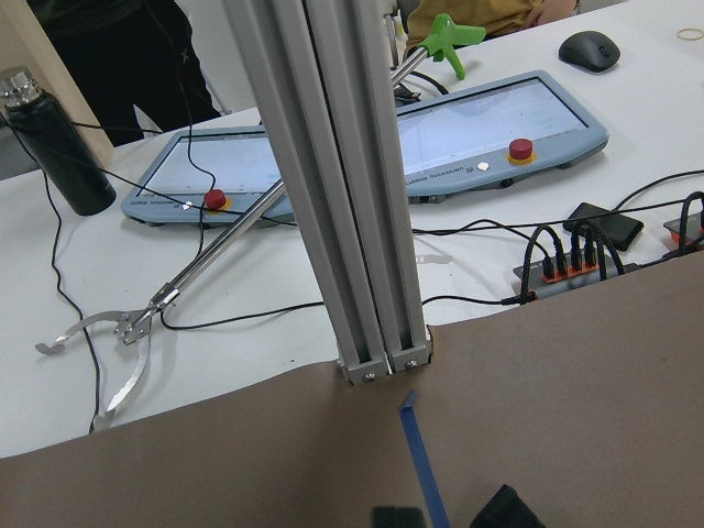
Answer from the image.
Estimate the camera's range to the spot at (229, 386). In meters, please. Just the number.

0.538

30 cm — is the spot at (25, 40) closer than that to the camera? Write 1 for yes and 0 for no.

0

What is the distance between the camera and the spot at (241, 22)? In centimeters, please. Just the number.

21.0

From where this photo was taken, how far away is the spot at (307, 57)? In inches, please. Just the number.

8.9

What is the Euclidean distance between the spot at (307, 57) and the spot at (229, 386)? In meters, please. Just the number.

0.399

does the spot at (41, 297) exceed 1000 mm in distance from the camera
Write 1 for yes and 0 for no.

0

